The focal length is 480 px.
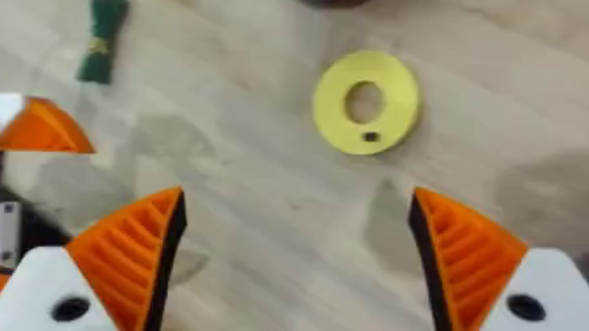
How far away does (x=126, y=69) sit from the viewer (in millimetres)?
523

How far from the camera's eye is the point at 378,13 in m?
0.420

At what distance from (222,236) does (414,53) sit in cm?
25.1

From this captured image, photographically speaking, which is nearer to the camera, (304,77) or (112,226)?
(112,226)

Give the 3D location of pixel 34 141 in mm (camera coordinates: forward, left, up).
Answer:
(352, 191, 17)

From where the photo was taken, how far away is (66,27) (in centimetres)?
55.4

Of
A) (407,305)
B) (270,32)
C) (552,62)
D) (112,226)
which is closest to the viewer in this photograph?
(112,226)

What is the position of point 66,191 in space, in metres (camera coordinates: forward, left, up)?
(0.558, 0.266, -0.031)

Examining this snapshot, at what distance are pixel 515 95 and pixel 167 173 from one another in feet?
1.105

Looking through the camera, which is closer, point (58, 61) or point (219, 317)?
point (219, 317)

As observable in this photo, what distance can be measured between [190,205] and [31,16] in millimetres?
313

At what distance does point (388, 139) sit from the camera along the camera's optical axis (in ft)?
1.328

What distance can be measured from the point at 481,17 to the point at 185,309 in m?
0.391

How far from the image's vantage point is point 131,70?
0.520 metres

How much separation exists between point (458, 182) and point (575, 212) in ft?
0.282

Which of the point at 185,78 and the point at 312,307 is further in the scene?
the point at 185,78

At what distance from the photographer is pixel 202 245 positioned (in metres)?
0.492

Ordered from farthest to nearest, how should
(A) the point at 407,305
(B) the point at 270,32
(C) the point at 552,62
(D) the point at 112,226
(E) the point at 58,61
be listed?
(E) the point at 58,61, (B) the point at 270,32, (A) the point at 407,305, (C) the point at 552,62, (D) the point at 112,226

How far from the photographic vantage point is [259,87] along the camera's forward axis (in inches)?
18.29

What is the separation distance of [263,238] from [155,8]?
267 mm

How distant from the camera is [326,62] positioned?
439mm

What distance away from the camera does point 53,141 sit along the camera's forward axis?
0.349 meters

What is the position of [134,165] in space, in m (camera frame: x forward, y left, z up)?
(0.522, 0.175, 0.000)
